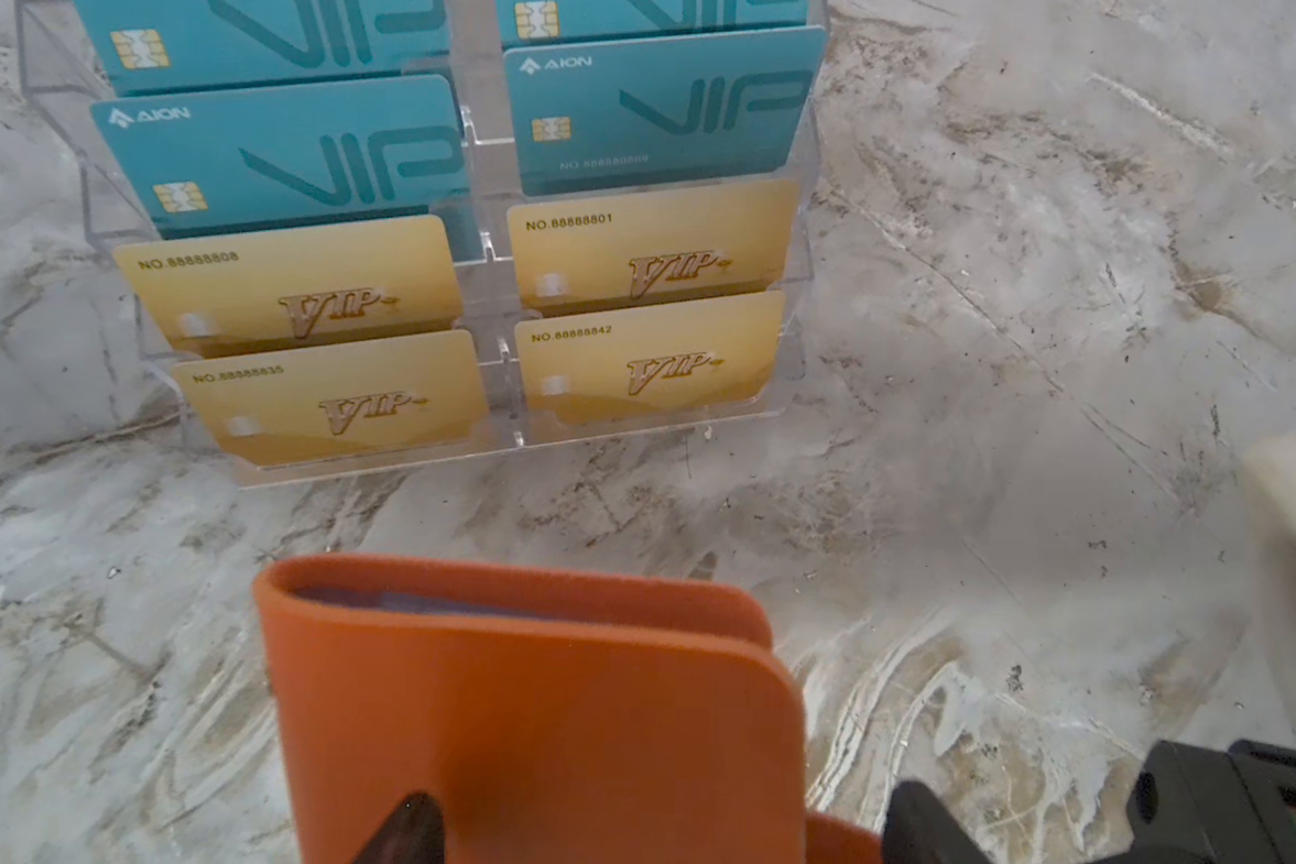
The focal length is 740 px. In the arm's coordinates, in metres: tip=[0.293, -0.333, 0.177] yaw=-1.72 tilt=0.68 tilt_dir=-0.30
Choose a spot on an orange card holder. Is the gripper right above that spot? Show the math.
Orange card holder: pixel (533, 752)
Spot straight below the gripper: (653, 844)
Offset right in the picture: about -0.015 m
Offset up in the picture: about 0.011 m
Picture right, in the arm's axes = (cos(yaw), sin(yaw)) = (cos(-1.72), sin(-1.72)) = (-0.149, -0.989)
Picture up, in the arm's axes = (-sin(yaw), cos(yaw)) = (0.989, -0.149)
Move = offset right * picture right + offset up * picture up = -0.015 * (-0.149, -0.989) + 0.011 * (0.989, -0.149) = (0.013, 0.013) m
Target = tip + move = (0.293, -0.333) + (0.013, 0.013) = (0.306, -0.320) m
Length of the move = sqrt(0.013^2 + 0.013^2) = 0.018 m
Lined up (within 0.02 m)? 0.018 < 0.02, so yes
